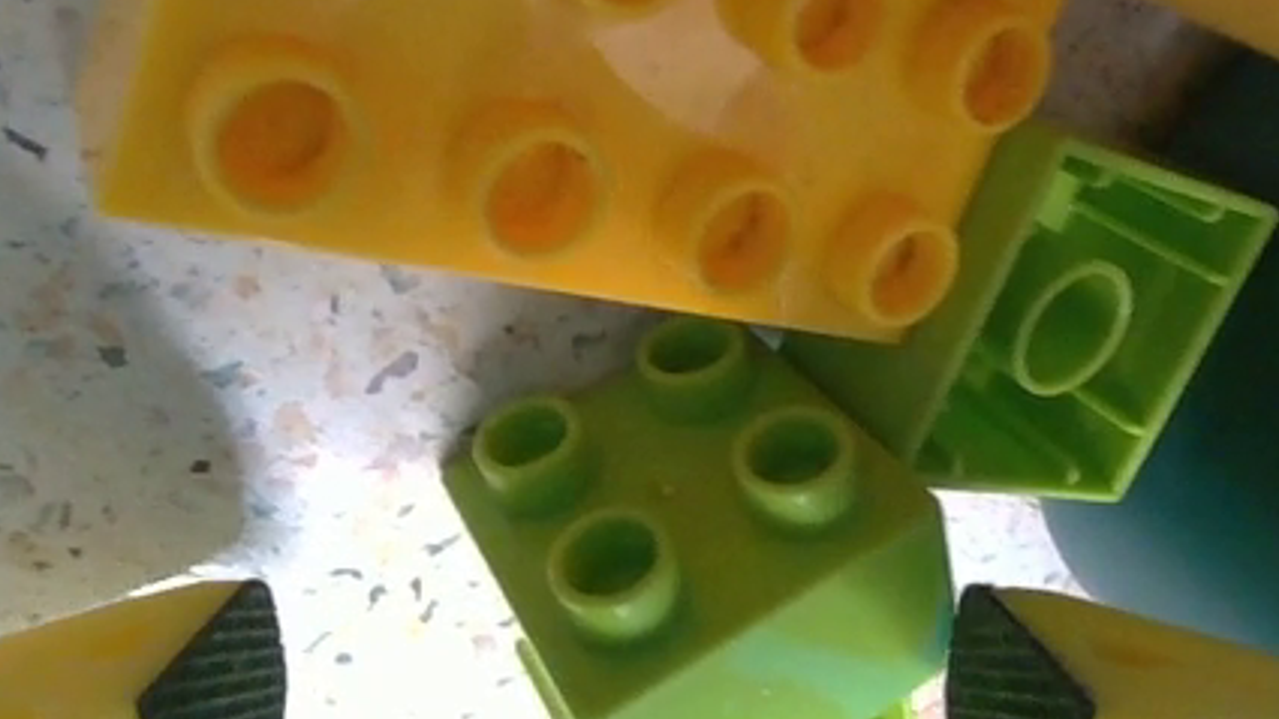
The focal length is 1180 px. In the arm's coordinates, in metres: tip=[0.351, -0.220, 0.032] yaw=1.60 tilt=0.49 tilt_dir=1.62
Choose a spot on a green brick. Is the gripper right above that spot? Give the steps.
Green brick: pixel (690, 588)
Going straight down, the gripper lands at: (614, 645)
Error right in the picture ≈ 0.003 m
Error up in the picture ≈ 0.009 m
Picture right, in the arm's axes = (cos(yaw), sin(yaw)) = (cos(1.60), sin(1.60)) = (-0.029, 1.000)
Picture up, in the arm's axes = (-sin(yaw), cos(yaw)) = (-1.000, -0.029)
Move = error right · picture right + error up · picture up = 0.003 · (-0.029, 1.000) + 0.009 · (-1.000, -0.029) = (-0.009, 0.003) m
Goal = tip + move = (0.351, -0.220) + (-0.009, 0.003) = (0.342, -0.217) m
Length of the move = √((-0.009)² + 0.003²) = 0.009 m
Lined up (within 0.02 m)? 0.009 < 0.02, so yes
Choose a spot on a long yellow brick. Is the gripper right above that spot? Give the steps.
Long yellow brick: pixel (573, 112)
Going straight down, the gripper lands at: (614, 645)
Error right in the picture ≈ -0.002 m
Error up in the picture ≈ 0.045 m
Picture right, in the arm's axes = (cos(yaw), sin(yaw)) = (cos(1.60), sin(1.60)) = (-0.029, 1.000)
Picture up, in the arm's axes = (-sin(yaw), cos(yaw)) = (-1.000, -0.029)
Move = error right · picture right + error up · picture up = -0.002 · (-0.029, 1.000) + 0.045 · (-1.000, -0.029) = (-0.045, -0.003) m
Goal = tip + move = (0.351, -0.220) + (-0.045, -0.003) = (0.306, -0.223) m
Length of the move = √((-0.045)² + (-0.003)²) = 0.045 m
Lined up (within 0.02 m)? 0.045 ≥ 0.02, so no
